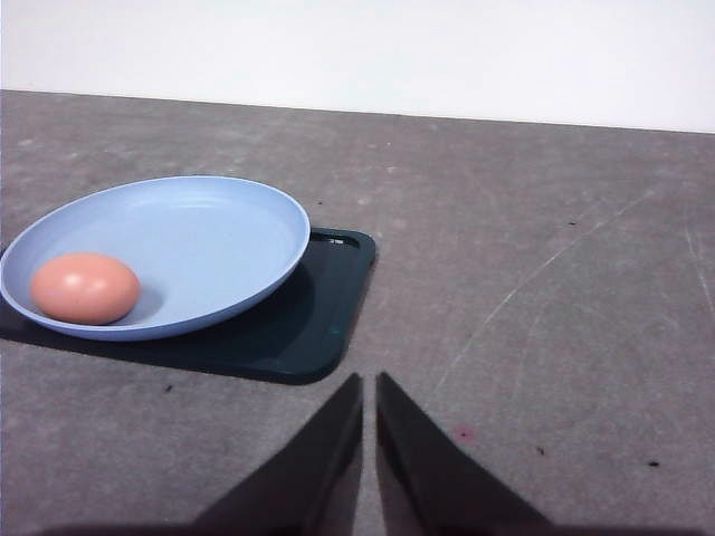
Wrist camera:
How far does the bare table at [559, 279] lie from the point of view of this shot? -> About 0.371 m.
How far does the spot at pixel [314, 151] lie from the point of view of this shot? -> About 0.581 m.
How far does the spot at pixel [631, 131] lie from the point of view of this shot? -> About 0.662 m.
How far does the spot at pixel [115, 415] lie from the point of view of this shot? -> About 0.261 m.
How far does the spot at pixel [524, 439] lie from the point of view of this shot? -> About 0.253 m.
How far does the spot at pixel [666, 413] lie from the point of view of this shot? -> About 0.268 m.
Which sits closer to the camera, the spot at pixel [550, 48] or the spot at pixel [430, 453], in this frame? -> The spot at pixel [430, 453].
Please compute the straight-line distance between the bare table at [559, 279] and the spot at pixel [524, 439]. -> About 0.154 m.
